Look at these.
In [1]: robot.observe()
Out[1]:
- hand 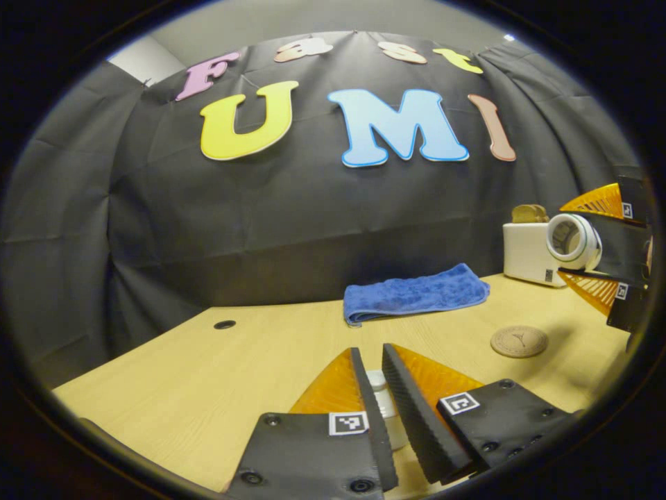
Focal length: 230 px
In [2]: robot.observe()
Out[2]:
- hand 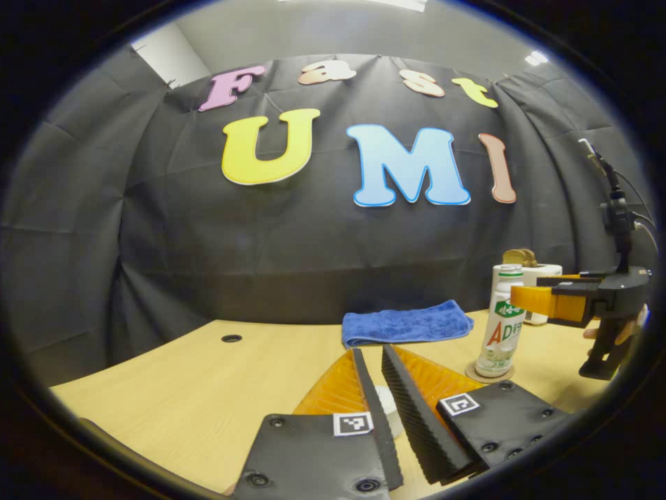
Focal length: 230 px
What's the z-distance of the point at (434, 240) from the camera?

61.0 cm

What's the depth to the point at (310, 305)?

63.2 cm

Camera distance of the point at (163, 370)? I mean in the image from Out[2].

26.5 cm

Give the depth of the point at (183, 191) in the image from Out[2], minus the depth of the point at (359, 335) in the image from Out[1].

24.6 cm

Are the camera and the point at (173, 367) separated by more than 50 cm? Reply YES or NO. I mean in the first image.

NO

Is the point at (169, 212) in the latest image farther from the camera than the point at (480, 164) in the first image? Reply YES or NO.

YES

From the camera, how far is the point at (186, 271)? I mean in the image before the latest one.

57.4 cm

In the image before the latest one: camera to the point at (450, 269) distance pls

57.2 cm

